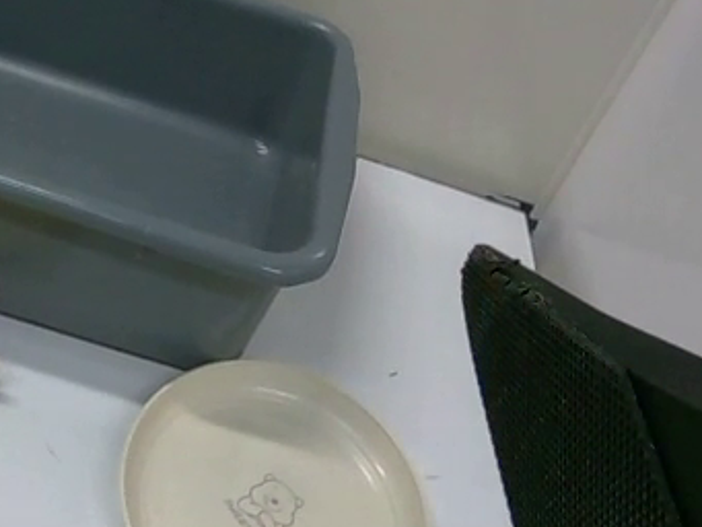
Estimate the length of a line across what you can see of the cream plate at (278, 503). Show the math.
Physical span: about 19.5 cm
Edge pixels: (124, 508), (425, 508)
Span in pixels = 425 - 124 = 301 px
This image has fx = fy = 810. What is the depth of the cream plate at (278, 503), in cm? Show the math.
Distance from the camera = focal length * physical span / span in pixels = 810 * 19.5 / 301 = 52.5 cm
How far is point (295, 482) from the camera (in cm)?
52.7
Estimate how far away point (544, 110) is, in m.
0.832
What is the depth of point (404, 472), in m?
0.543
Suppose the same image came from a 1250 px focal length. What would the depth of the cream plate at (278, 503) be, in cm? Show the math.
Distance from the camera = focal length * physical span / span in pixels = 1250 * 19.5 / 301 = 81.0 cm
